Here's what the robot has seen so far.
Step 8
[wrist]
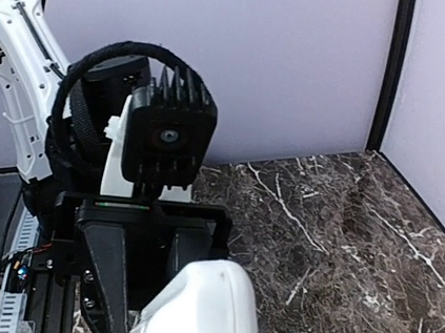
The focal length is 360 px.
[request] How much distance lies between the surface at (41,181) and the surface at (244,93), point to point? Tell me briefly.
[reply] About 0.458 metres.
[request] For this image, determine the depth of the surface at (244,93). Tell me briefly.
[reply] It's roughly 0.767 metres from the lens.
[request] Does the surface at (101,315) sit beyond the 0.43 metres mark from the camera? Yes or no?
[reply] no
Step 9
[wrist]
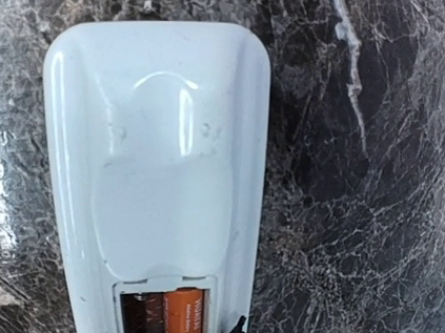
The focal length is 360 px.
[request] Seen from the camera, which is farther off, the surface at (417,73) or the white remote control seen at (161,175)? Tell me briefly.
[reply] That's the surface at (417,73).
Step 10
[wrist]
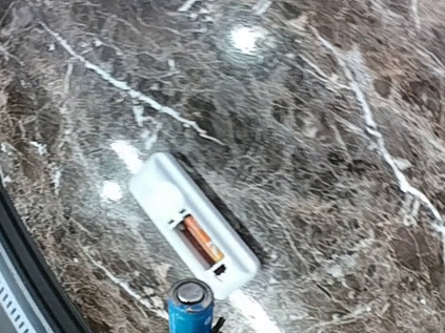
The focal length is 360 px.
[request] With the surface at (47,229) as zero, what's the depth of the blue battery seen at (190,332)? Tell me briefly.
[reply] Something like -0.287 metres.
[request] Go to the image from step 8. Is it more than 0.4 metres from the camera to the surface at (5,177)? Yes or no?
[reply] yes
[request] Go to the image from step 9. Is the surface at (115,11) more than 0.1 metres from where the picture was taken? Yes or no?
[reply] no
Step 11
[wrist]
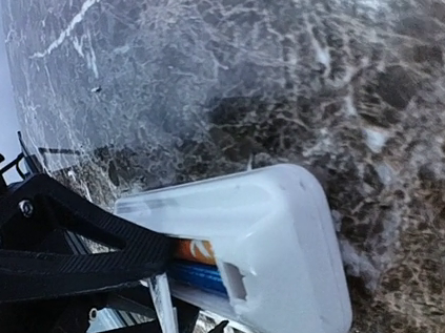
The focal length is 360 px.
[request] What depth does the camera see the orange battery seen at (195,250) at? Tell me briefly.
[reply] Roughly 0.110 metres.
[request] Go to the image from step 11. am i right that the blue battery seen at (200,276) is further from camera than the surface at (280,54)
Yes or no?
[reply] yes
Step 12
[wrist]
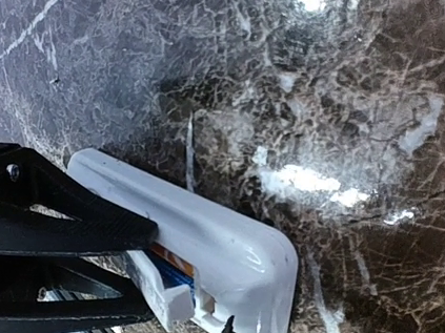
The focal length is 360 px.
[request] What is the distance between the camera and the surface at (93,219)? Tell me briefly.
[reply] It's 0.122 metres away.
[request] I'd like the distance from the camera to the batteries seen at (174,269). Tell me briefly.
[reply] 0.108 metres or so.
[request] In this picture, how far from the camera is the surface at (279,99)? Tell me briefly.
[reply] 0.098 metres from the camera.
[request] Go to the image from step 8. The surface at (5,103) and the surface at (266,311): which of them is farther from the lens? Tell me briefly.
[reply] The surface at (266,311) is farther.
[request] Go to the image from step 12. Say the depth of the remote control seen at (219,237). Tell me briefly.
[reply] About 0.103 metres from the camera.
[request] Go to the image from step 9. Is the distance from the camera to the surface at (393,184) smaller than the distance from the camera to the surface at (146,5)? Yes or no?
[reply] no
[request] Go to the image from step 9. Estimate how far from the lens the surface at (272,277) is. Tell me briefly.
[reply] About 0.112 metres from the camera.
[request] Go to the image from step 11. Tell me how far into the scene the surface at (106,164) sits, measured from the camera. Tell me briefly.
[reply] Somewhere near 0.211 metres.
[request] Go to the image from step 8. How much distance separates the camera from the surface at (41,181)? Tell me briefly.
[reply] Its depth is about 0.489 metres.
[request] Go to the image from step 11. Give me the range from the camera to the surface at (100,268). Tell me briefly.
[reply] About 0.102 metres.
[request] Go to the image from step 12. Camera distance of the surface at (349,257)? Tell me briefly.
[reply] Estimated at 0.094 metres.
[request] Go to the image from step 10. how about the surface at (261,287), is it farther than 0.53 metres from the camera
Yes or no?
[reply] no
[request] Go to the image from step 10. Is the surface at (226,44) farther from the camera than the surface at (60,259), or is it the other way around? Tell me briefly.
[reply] The surface at (60,259) lies farther out.
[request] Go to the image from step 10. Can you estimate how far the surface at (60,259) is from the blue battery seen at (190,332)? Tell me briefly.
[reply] About 0.334 metres, straight-line.
